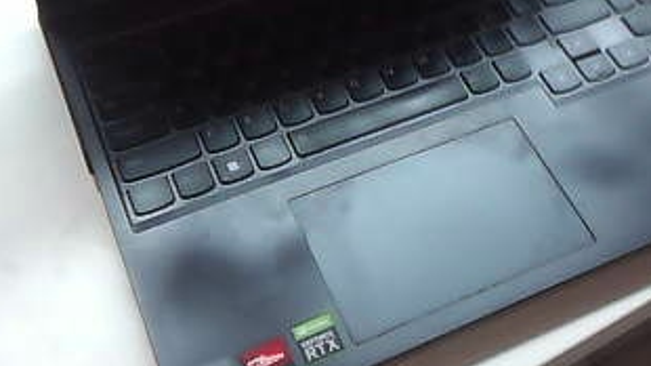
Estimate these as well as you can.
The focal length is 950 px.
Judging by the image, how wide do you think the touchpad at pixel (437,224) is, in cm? roughly 7.3 cm
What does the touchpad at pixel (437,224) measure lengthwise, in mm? I make the touchpad at pixel (437,224) about 118 mm.
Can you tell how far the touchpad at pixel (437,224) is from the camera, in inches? 17.1 in.
